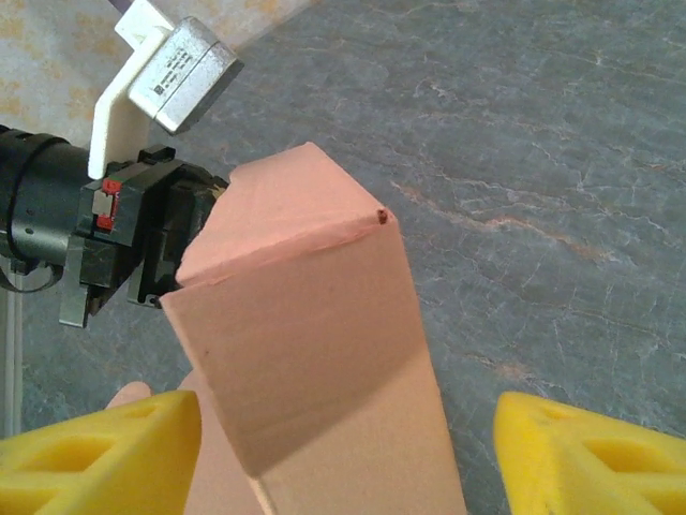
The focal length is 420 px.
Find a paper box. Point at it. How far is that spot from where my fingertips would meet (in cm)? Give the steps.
Where the fingertips would meet: at (349, 411), depth ≈ 9.3 cm
Paper box: at (312, 343), depth ≈ 7.3 cm
Forward = object depth − fingertip depth = 7.3 − 9.3 = -2.0 cm
Right of the fingertips ≈ -0.6 cm
Down from the fingertips ≈ -2.0 cm
Distance = √(forward² + right² + down²) = √((-2.0)² + (-0.6)² + (-2.0)²) = 2.9 cm
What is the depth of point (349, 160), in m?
0.400
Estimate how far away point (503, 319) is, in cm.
27.9
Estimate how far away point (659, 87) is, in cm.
33.4
